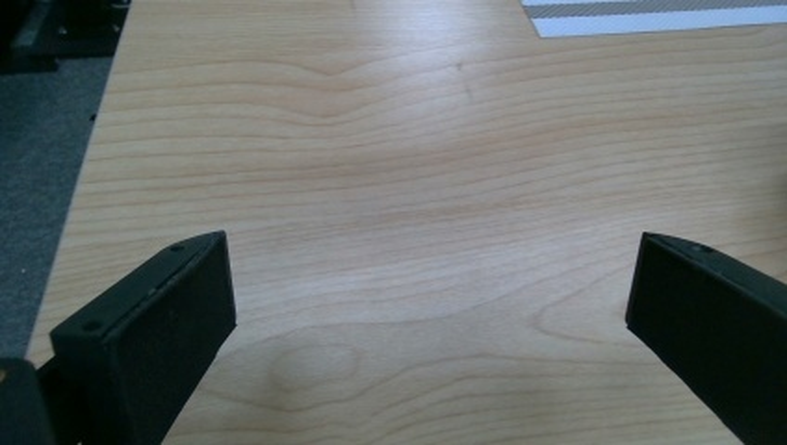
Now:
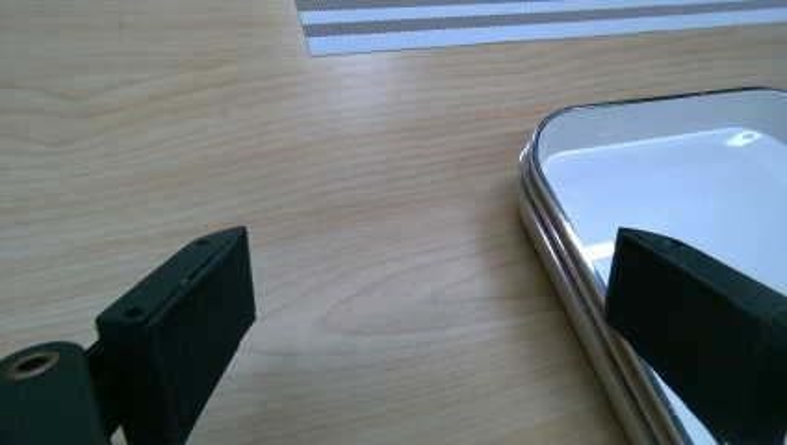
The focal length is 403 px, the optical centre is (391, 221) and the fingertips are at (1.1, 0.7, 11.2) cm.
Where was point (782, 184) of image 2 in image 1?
out of view
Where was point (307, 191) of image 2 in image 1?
[571, 176]
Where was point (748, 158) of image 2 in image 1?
out of view
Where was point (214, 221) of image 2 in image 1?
[488, 200]
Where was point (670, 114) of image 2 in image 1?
out of view
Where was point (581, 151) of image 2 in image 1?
out of view
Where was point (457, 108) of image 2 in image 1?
[706, 96]
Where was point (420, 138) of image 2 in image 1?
[674, 126]
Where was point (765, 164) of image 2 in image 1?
out of view
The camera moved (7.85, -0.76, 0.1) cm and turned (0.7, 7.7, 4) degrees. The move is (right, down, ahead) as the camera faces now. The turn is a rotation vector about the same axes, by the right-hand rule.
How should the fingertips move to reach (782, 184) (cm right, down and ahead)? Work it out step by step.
Same point in image 1: out of view, so can't triangulate
Depth ≈ 18.3 cm
Right of the camera = (x − centre x) × depth / focal length = (782 − 391) × 18.3 / 403 = 17.8 cm
Down from the camera = (y − centre y) × depth / focal length = (184 − 221) × 18.3 / 403 = -1.7 cm
Offset = (right, down, depth) − fingertips = (17.8, -1.7, 18.3) − (1.1, 0.7, 11.2) = (16.7, -2.4, 7.1) cm
Would the fingertips close on that exact spot? no
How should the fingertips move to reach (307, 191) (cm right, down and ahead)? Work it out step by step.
Same point in image 1: (571, 176)
Lens distortion: small
With the camera's turn undone = (571, 176) rotated by (-0.7, -7.7, -4) degrees = (506, 173)
Disparity in x = 506 − 307 = 199 px
Pixels from centre = 506 − 391 = 115 px
Depth = (focal length × move right − pixels from centre × move ahead) / disparity = (403 × 7.85 − 115 × 0.1) / 199 = (3163.55 − 11.5) / 199 = 3152.05 / 199 = 15.8 cm
Right of the camera = (x − centre x) × depth / focal length = (307 − 391) × 15.8 / 403 = -3.3 cm
Down from the camera = (y − centre y) × depth / focal length = (191 − 221) × 15.8 / 403 = -1.2 cm
Offset = (right, down, depth) − fingertips = (-3.3, -1.2, 15.8) − (1.1, 0.7, 11.2) = (-4.4, -1.9, 4.6) cm
Would the fingertips close on that exact spot? no
